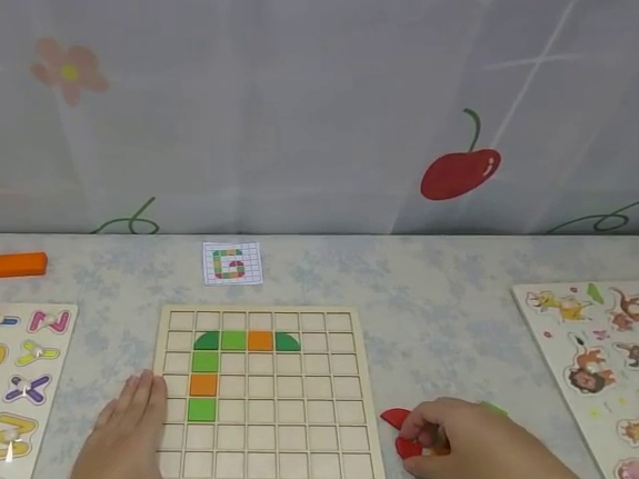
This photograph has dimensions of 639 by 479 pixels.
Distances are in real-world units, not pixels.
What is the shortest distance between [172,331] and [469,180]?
40.4cm

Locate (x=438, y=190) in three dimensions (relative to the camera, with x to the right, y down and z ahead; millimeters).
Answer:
(140, -64, 681)

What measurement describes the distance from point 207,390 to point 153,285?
165 millimetres

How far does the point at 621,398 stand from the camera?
557 millimetres

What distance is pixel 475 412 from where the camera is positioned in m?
0.45

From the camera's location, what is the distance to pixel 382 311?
60.8 cm

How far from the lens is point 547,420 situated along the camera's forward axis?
532 millimetres

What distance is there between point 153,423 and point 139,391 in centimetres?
4.8

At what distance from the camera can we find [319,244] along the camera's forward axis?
2.212 ft

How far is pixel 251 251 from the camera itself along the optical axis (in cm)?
65.3

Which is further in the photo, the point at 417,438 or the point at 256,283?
the point at 256,283

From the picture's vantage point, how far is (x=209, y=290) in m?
0.61

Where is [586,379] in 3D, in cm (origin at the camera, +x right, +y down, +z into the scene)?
(26.8, 16.0, 56.9)

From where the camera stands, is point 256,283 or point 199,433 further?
point 256,283

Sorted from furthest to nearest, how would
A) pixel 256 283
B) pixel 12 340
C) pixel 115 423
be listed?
pixel 256 283
pixel 12 340
pixel 115 423

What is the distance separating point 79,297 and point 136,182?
0.16 m

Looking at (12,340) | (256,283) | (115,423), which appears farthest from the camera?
(256,283)

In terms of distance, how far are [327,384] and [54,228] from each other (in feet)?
1.32

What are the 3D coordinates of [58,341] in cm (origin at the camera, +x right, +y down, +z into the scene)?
(-28.1, 12.0, 52.9)

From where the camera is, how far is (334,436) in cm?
49.2

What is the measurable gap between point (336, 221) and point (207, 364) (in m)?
0.27

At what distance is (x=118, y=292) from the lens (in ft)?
1.94
